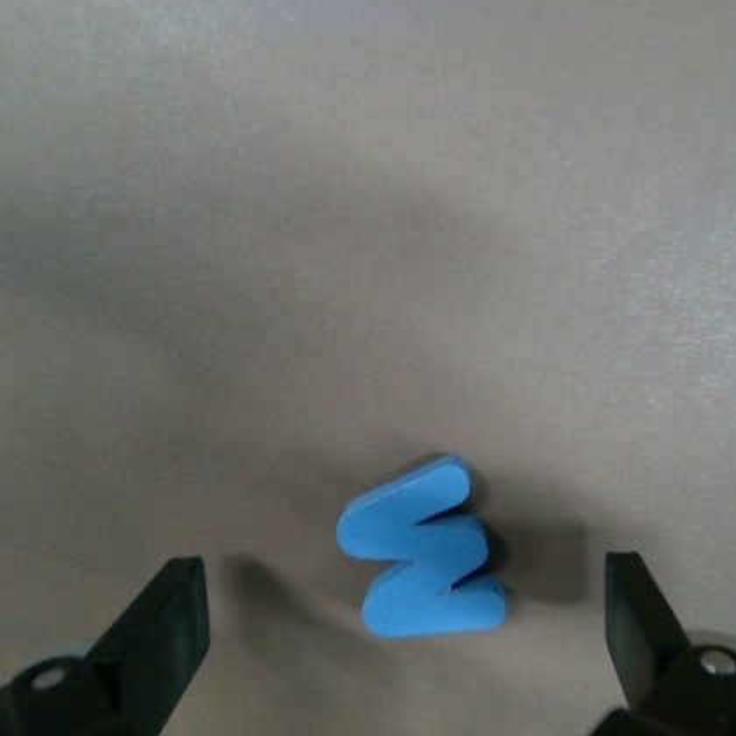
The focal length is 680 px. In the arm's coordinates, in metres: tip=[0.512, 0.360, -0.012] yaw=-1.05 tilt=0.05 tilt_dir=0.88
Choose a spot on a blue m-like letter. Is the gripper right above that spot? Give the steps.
Blue m-like letter: at (391, 524)
Spot straight below the gripper: (407, 565)
Gap right in the picture ≈ -0.002 m
Gap up in the picture ≈ 0.015 m
Picture right, in the arm's axes = (cos(yaw), sin(yaw)) = (cos(-1.05), sin(-1.05)) = (0.498, -0.867)
Picture up, in the arm's axes = (-sin(yaw), cos(yaw)) = (0.867, 0.498)
Move = gap right × picture right + gap up × picture up = -0.002 × (0.498, -0.867) + 0.015 × (0.867, 0.498) = (0.012, 0.009) m
Goal = tip + move = (0.512, 0.360) + (0.012, 0.009) = (0.524, 0.369) m
Distance to move = √(0.012² + 0.009²) = 0.015 m
Lined up (within 0.02 m)? 0.015 < 0.02, so yes
